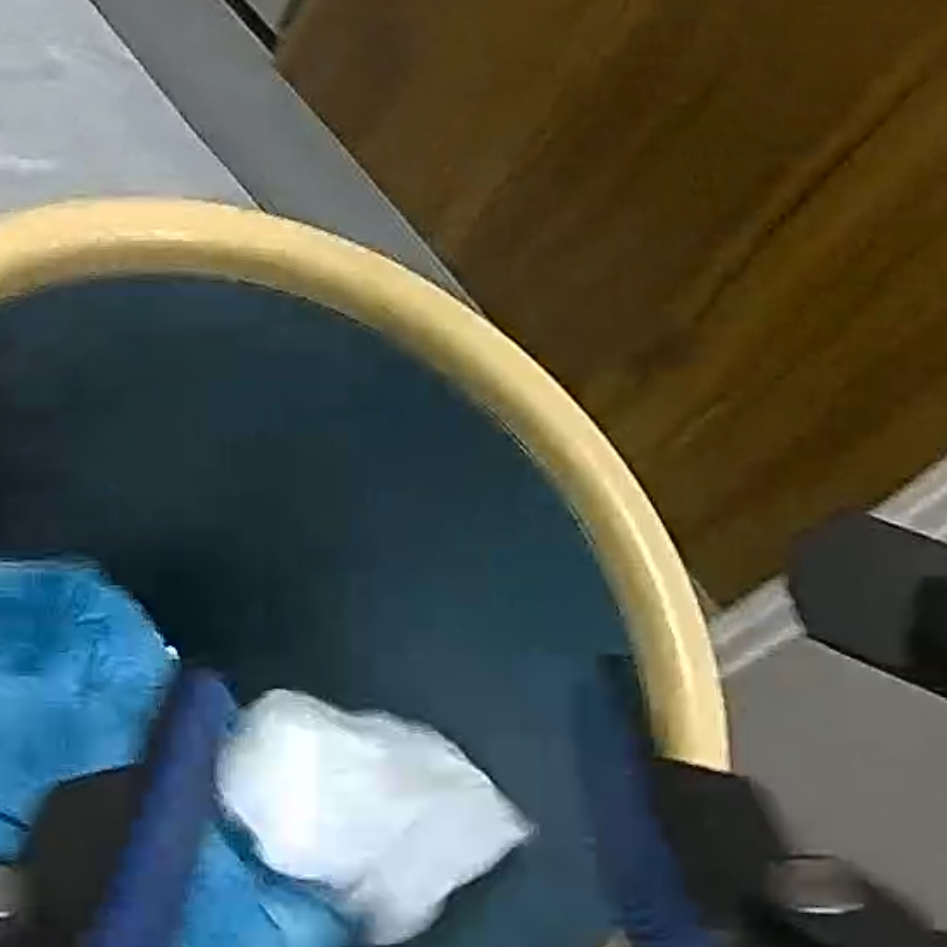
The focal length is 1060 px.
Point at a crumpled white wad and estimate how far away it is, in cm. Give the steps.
Pixel: (371, 813)
Endpoints: (252, 703), (454, 894)
Apparent span = √((454 − 252)² + (894 − 703)²) = 278 px
True span ≈ 9.2 cm
Distance = focal length × true span ÷ apparent span = 1060 × 9.2 ÷ 278 = 35.1 cm
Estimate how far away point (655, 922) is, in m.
0.088
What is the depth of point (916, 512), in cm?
35.5
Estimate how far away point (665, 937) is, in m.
0.084
